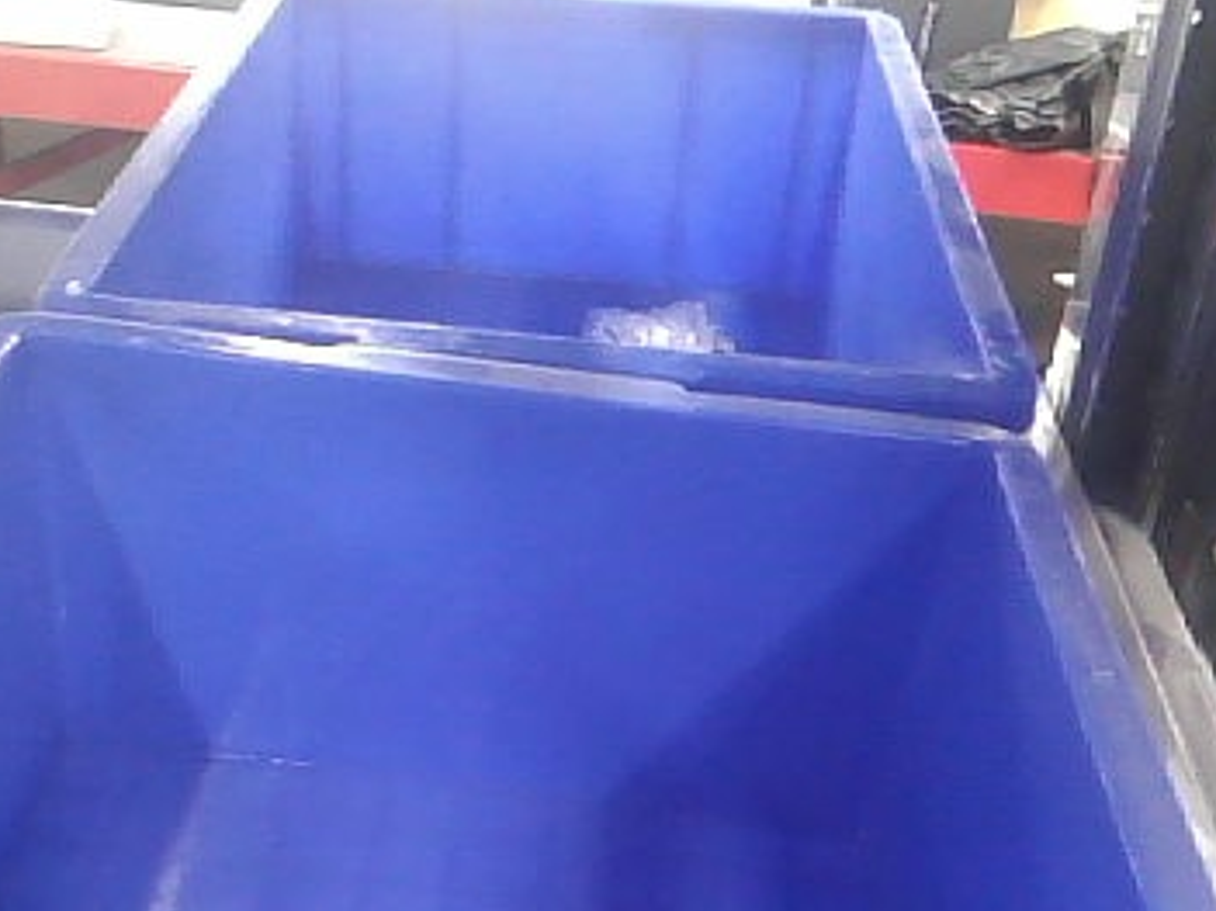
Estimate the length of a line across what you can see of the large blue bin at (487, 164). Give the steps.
Physical size ≈ 35.1 cm
Opposite edges: (160, 125), (975, 224)
Size in the image = √((975 - 160)² + (224 - 125)²) = 821 px
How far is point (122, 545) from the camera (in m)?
0.607
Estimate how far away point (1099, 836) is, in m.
0.398
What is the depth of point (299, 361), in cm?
56.4
